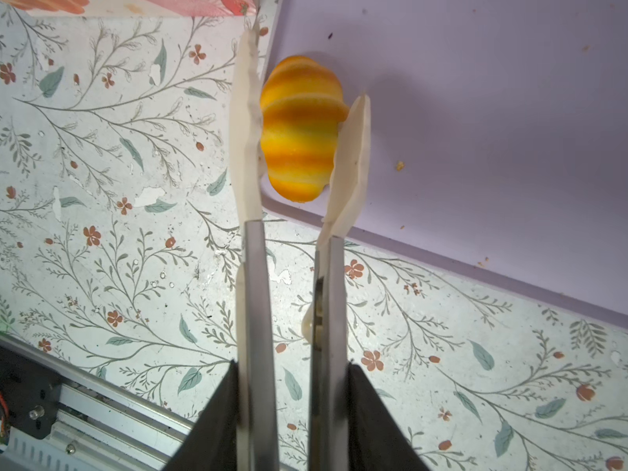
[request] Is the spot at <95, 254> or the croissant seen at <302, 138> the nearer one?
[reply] The croissant seen at <302, 138> is closer to the camera.
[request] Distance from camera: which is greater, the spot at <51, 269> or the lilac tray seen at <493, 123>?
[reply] The spot at <51, 269>, it's more distant.
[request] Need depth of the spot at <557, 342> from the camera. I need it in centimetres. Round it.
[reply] 21 cm.
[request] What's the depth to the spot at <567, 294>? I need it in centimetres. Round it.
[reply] I'd say 20 cm.
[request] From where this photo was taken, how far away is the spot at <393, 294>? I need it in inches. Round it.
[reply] Around 9 in.
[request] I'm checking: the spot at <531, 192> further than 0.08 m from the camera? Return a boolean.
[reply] True
